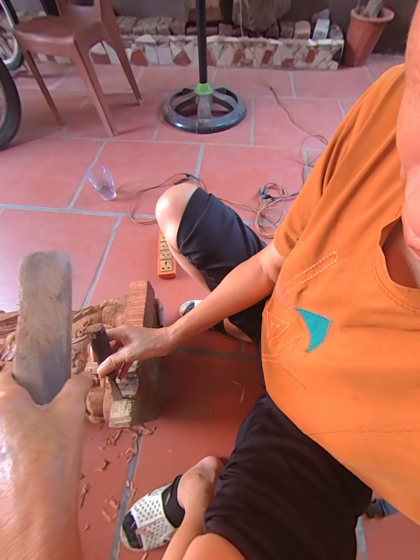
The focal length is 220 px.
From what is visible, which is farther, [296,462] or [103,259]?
[103,259]

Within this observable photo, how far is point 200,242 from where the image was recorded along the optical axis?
0.393 metres

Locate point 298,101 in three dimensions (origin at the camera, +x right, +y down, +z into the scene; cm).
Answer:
(54.3, -109.3, 133.9)

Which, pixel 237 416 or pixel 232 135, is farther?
pixel 232 135

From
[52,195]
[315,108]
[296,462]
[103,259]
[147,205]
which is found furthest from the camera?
[315,108]

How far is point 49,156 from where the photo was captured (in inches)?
43.38

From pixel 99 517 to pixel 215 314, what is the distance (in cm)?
54.2

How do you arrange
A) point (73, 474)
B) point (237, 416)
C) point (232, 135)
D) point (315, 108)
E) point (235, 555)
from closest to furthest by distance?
point (73, 474), point (235, 555), point (237, 416), point (232, 135), point (315, 108)

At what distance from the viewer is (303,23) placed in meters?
1.431

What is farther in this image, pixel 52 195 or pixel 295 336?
pixel 52 195

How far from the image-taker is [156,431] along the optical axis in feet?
1.829

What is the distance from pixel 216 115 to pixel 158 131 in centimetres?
33.1

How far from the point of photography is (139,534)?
1.460 feet

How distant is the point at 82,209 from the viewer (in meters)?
0.939

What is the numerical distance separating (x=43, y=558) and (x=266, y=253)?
0.372m

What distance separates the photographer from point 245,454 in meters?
0.291

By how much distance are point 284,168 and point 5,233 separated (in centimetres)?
122.9

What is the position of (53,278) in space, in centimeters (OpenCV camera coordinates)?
(-18.5, -0.2, 25.9)

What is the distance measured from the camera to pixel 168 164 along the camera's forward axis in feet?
3.584

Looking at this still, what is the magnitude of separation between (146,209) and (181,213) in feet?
1.950

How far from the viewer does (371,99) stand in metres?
0.191

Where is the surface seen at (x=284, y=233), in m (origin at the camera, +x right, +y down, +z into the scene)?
(0.104, -0.065, 0.303)
